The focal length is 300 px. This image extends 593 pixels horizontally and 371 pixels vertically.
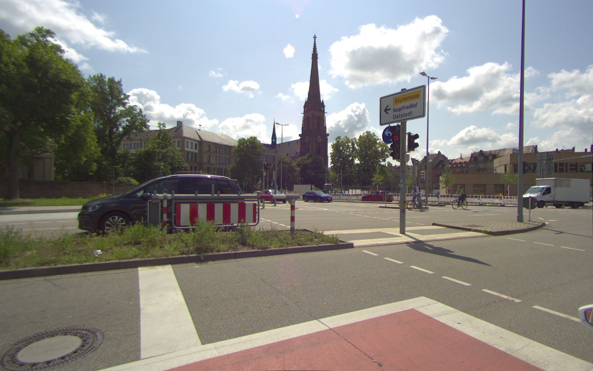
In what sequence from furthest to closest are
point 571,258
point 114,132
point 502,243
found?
point 114,132 → point 502,243 → point 571,258

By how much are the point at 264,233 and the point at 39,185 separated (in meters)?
41.0

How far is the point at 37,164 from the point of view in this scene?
4693cm

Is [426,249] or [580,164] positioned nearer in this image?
[426,249]

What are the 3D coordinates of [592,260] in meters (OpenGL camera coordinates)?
(6.53, -1.54, -6.76)

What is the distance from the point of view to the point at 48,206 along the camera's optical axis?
1508 centimetres

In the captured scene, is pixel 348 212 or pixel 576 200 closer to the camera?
pixel 348 212

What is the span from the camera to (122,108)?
6122cm

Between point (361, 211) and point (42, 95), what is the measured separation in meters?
20.0

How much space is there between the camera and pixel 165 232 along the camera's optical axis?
7.27 metres

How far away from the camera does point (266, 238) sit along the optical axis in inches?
289

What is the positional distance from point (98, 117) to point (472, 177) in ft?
232

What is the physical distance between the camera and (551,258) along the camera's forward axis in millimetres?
6666

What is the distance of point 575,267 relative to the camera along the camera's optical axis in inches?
237

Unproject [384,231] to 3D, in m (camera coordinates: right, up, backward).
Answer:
(2.75, -1.34, -9.70)

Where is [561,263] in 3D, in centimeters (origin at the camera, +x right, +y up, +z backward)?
(547, -151, -632)

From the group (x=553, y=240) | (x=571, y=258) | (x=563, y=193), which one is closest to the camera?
(x=571, y=258)

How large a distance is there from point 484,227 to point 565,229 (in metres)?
3.76

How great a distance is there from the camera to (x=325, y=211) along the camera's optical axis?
16973 millimetres

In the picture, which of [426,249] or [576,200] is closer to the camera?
[426,249]

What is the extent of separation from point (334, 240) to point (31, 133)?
3619cm

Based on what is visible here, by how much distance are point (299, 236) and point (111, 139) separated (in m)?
63.5

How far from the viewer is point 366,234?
9.03m
